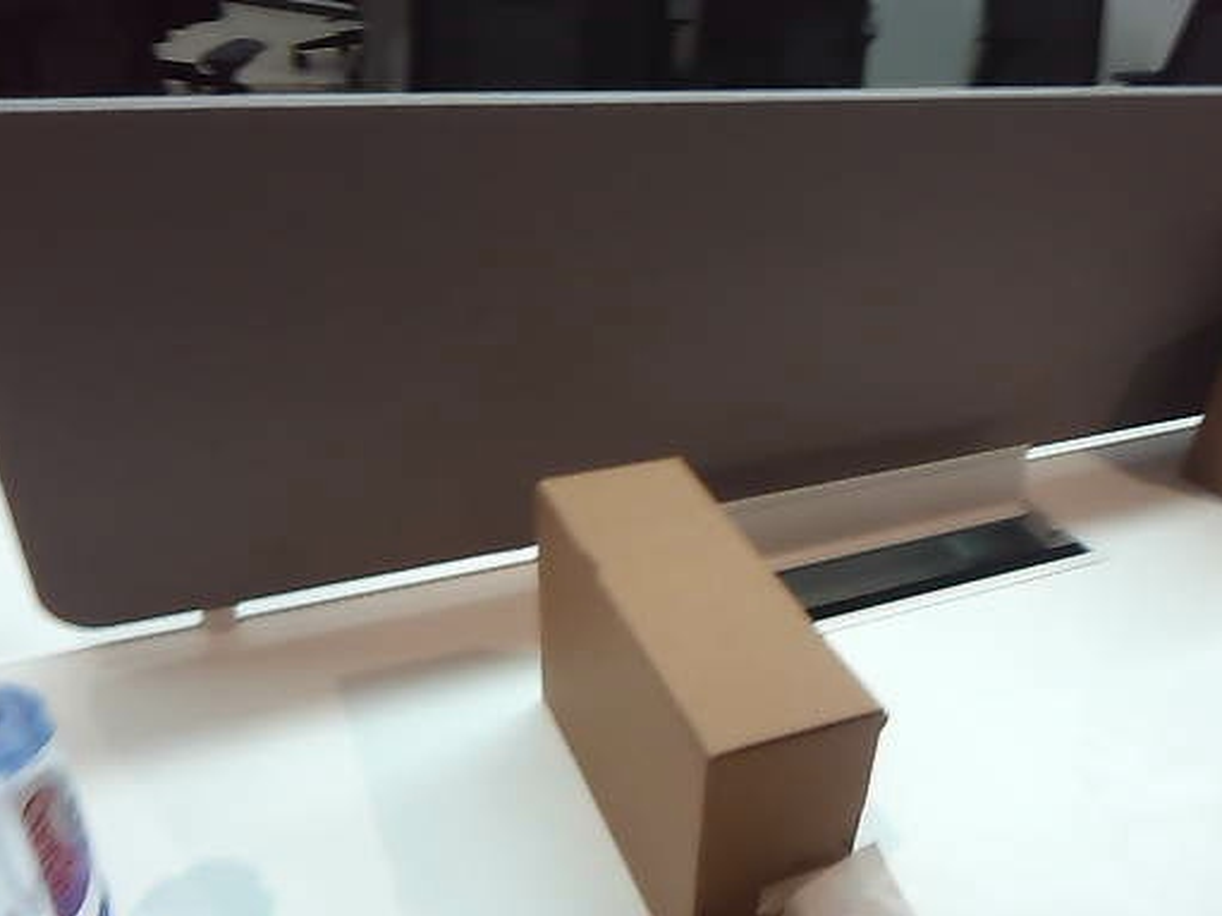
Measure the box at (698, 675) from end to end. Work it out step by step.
Actual size ≈ 25.2 cm
Edge pixels: (596, 471), (796, 871)
Apparent size = √((796 − 596)² + (871 − 471)²) = 447 px
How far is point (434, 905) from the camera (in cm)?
59.2
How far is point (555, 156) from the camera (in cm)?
66.2
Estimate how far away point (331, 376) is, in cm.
67.8
